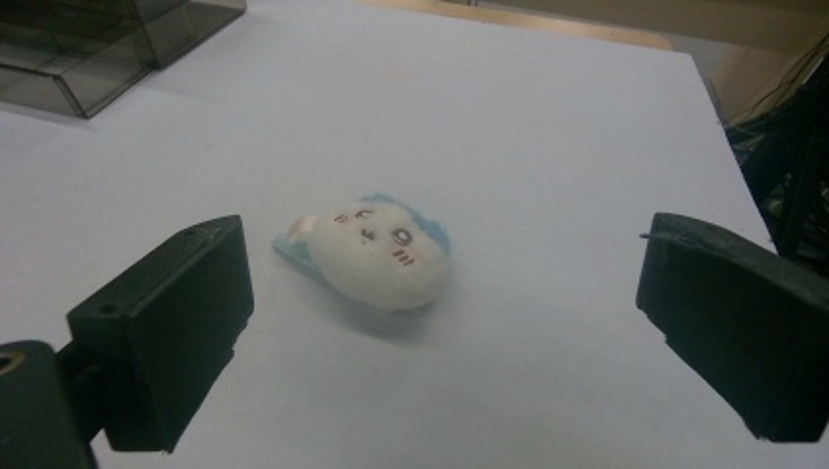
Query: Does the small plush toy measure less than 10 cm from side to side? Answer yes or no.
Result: Yes.
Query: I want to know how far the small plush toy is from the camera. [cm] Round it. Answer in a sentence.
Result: The camera depth at the small plush toy is 17 cm.
